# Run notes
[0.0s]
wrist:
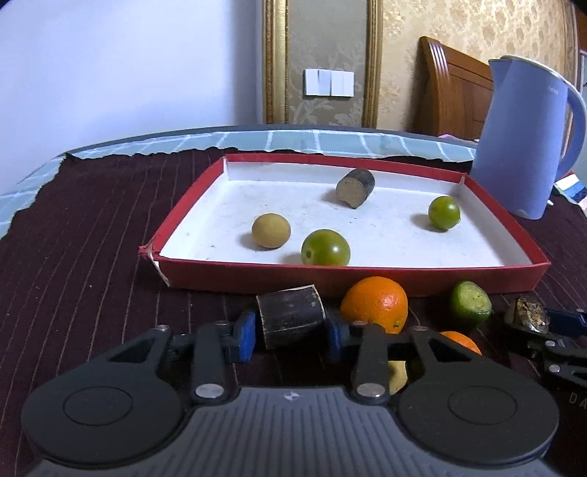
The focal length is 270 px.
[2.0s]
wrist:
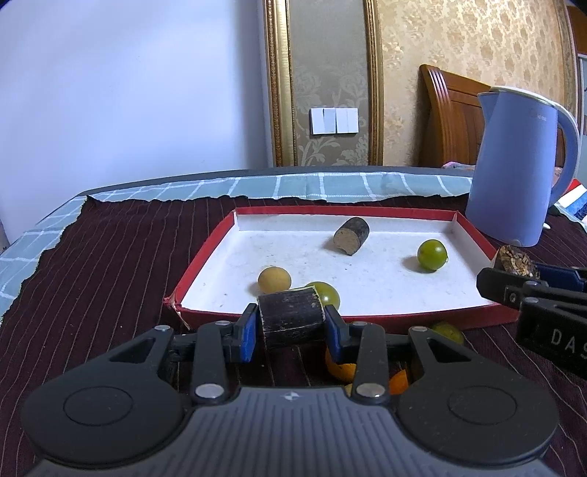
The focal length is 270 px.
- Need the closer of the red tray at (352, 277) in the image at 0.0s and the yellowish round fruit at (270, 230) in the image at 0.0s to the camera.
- The red tray is closer to the camera.
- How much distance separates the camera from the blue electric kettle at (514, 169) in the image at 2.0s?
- Somewhere near 28.2 cm.
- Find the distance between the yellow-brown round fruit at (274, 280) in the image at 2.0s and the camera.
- That's 24.8 cm.
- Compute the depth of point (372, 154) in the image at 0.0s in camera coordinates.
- Close to 44.8 cm.
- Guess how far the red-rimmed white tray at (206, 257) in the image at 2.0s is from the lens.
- Looks like 27.9 cm.
